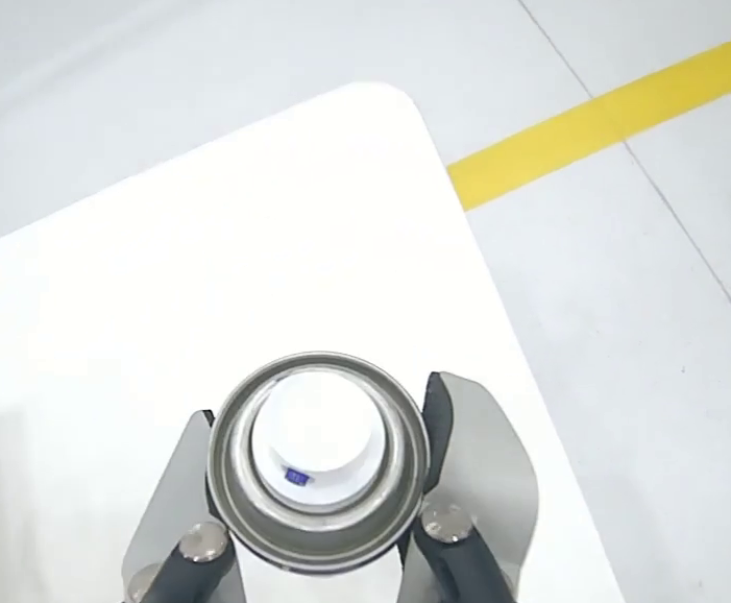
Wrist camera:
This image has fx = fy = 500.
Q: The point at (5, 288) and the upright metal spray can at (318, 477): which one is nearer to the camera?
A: The closer one is the upright metal spray can at (318, 477).
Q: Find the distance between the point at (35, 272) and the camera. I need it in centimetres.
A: It's 27.6 cm away.
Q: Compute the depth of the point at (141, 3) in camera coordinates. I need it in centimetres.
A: About 124.3 cm from the camera.
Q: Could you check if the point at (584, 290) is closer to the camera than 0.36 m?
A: Nope
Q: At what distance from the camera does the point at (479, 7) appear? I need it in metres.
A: Estimated at 1.093 m.
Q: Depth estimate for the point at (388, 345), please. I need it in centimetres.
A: About 23.4 cm.
